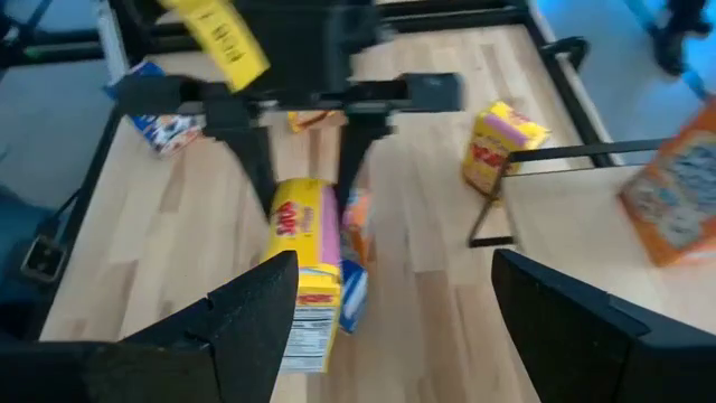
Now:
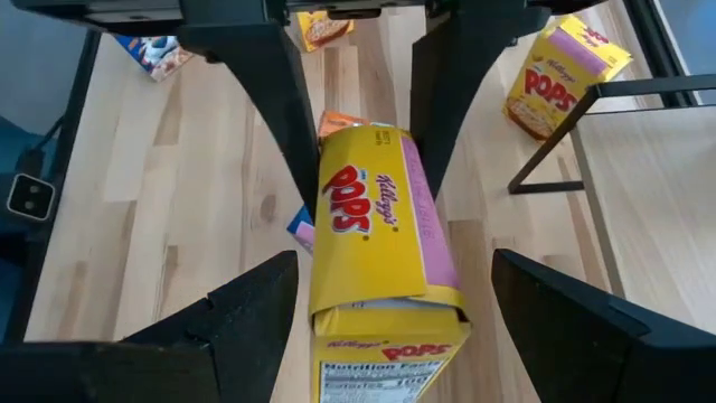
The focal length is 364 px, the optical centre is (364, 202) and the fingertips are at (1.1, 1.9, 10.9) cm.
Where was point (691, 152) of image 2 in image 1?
[595, 202]
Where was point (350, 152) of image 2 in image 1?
[291, 193]
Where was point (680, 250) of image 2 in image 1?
[591, 281]
